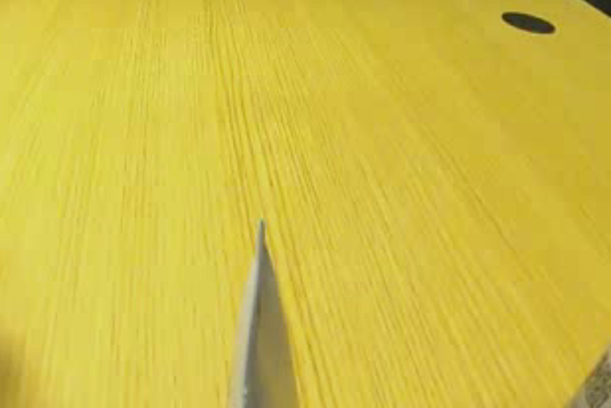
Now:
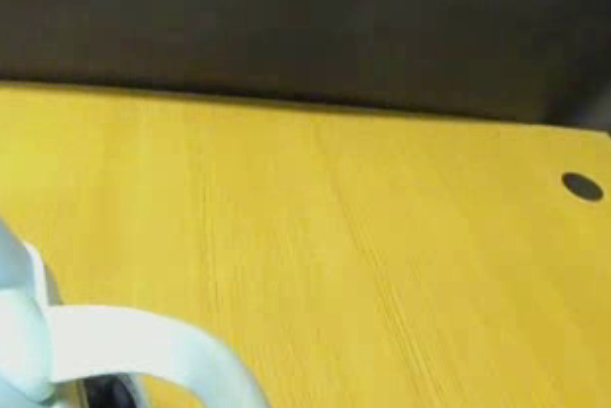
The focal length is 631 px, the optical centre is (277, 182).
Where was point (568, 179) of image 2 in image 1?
[510, 17]
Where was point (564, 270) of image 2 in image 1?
[498, 94]
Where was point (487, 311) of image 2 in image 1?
[372, 124]
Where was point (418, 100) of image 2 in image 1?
out of view
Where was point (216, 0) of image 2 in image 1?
out of view
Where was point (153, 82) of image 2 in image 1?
out of view
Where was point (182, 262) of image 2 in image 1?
out of view
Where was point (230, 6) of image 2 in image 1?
out of view
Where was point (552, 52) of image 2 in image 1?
out of view
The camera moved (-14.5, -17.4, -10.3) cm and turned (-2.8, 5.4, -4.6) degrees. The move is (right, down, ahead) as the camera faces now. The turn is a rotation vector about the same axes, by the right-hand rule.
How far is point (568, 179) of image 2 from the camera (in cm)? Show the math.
In image 1: (510, 17)
Lens distortion: too large to triangulate
Estimated depth ≈ 67.7 cm
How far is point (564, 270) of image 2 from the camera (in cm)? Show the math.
In image 1: (498, 94)
Lens distortion: too large to triangulate
Estimated depth ≈ 54.1 cm
